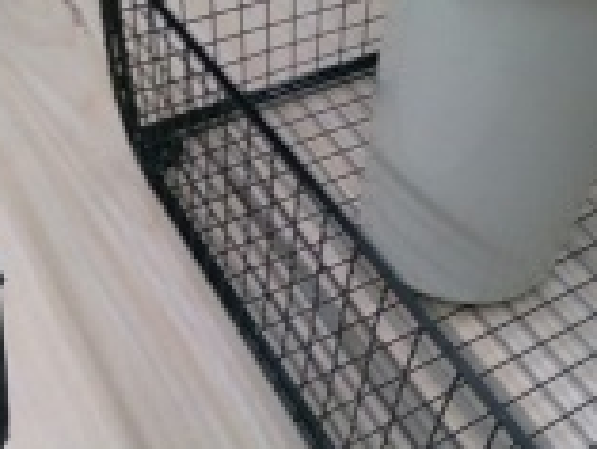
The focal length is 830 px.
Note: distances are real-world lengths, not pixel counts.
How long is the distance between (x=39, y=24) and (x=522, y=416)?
0.302 meters

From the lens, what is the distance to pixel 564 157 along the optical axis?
248 millimetres

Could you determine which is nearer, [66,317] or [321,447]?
[321,447]

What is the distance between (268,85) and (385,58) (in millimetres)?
131

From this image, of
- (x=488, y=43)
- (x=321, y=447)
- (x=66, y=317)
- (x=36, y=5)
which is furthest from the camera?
(x=36, y=5)

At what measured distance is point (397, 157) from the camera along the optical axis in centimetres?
26.9

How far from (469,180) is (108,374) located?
0.449ft

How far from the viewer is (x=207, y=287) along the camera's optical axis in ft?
1.018

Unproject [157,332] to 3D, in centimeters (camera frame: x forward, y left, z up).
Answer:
(29.4, 5.1, -3.9)

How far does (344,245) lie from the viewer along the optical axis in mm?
325

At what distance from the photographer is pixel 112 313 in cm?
29.9

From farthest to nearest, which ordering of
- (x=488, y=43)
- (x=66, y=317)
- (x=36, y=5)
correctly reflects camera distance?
1. (x=36, y=5)
2. (x=66, y=317)
3. (x=488, y=43)

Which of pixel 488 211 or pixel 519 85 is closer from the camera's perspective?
pixel 519 85

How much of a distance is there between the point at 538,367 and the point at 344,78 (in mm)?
169

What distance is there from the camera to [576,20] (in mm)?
208

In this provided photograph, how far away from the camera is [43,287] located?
1.002 ft

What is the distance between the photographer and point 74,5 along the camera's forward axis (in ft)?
1.418

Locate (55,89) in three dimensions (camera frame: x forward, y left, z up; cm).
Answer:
(38.4, 11.4, 6.3)

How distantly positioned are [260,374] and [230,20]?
0.215 meters

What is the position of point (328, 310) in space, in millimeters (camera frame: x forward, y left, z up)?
(304, -11, -31)

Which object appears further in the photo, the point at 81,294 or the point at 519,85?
the point at 81,294

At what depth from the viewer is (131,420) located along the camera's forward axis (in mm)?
270

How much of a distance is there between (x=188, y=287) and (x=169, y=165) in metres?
0.061
